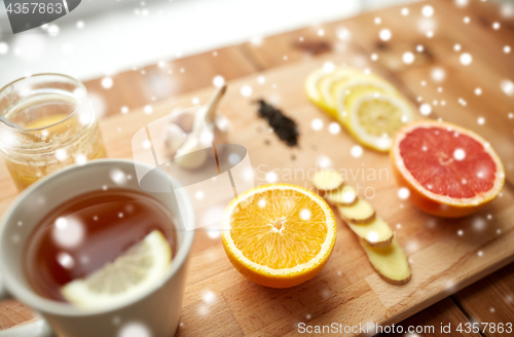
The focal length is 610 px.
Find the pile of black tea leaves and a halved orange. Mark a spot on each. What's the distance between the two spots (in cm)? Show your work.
Pile of black tea leaves: at (280, 123), depth ≈ 49.8 cm
Halved orange: at (279, 234), depth ≈ 38.5 cm
Offset in the image plane ≈ 7.8 cm
Depth offset = 49.8 - 38.5 = 11.3 cm
Total distance = sqrt(offset in the image plane^2 + depth offset^2) = sqrt(7.8^2 + 11.3^2) = 13.7 cm
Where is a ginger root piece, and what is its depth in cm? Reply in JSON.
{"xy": [389, 262], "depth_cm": 41.0}
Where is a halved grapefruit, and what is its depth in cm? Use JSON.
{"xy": [446, 167], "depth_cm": 43.9}
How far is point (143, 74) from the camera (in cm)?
56.4
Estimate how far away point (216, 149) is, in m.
0.48
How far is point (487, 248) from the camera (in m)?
0.43
